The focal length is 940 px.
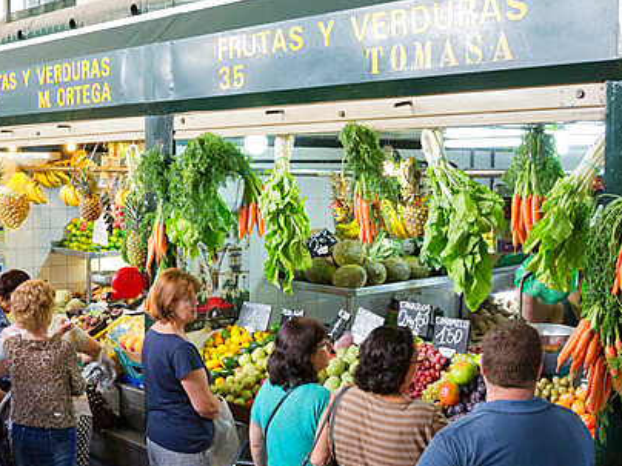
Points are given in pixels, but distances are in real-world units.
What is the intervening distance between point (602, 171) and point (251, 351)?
2.44 metres

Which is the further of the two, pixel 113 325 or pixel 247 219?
pixel 113 325

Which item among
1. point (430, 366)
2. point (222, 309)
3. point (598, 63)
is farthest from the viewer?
point (222, 309)

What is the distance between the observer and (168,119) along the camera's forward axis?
4.91m

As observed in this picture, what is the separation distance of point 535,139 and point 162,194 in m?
1.89

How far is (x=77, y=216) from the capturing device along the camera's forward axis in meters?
7.35

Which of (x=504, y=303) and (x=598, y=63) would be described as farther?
(x=504, y=303)

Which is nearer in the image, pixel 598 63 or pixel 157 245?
pixel 598 63

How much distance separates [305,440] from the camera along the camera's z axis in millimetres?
3654

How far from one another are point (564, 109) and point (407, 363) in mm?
1003

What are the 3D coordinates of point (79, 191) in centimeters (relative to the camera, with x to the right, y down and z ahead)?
(-173, -31, 683)

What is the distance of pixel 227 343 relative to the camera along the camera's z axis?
5351 mm

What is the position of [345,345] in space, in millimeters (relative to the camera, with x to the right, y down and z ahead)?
(171, 598, 5053)

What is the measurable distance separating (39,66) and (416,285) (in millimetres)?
2801

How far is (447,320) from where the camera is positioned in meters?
4.70

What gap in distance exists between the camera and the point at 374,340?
3318 millimetres

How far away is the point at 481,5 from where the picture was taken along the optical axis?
3.29 m

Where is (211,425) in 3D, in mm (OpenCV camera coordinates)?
(-472, 907, 4383)

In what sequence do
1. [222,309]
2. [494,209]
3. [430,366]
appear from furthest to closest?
[222,309] > [430,366] > [494,209]

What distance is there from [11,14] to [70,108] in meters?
6.11

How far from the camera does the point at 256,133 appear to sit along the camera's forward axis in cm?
453

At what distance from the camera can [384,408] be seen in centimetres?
335

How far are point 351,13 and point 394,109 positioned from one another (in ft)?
1.41
